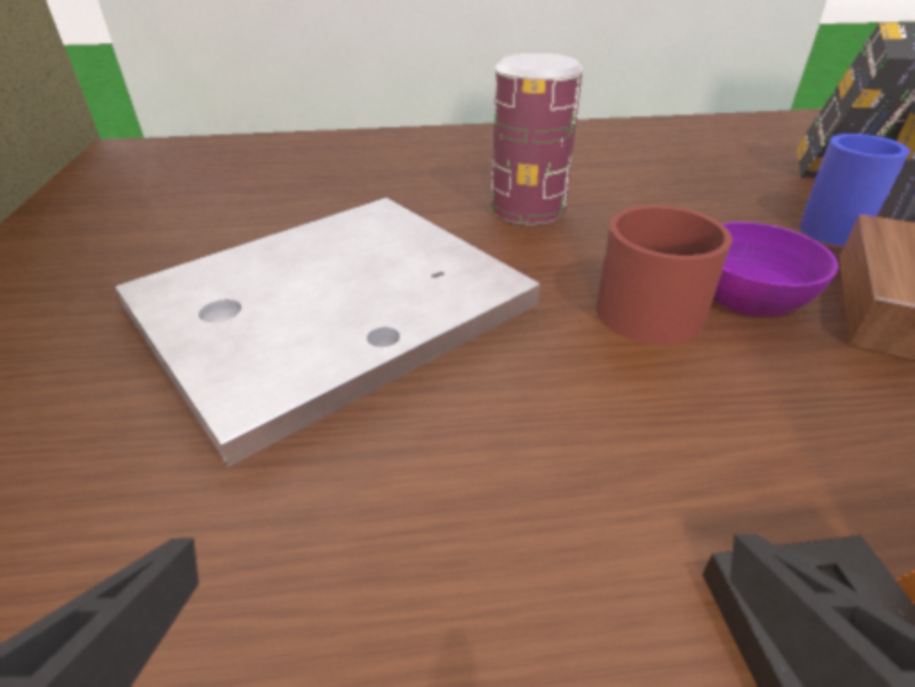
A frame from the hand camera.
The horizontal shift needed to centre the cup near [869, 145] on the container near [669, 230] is 21.5 cm.
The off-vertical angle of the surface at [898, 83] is 29 deg.
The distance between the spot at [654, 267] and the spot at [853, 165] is 22.1 cm.
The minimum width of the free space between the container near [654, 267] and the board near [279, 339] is 3.9 cm.
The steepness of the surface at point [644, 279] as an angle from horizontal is 90 deg.
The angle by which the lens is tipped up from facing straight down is 52 deg.
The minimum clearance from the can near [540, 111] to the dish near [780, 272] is 11.9 cm.
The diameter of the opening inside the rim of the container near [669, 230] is 6.3 cm.
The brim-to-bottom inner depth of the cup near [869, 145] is 6.9 cm.
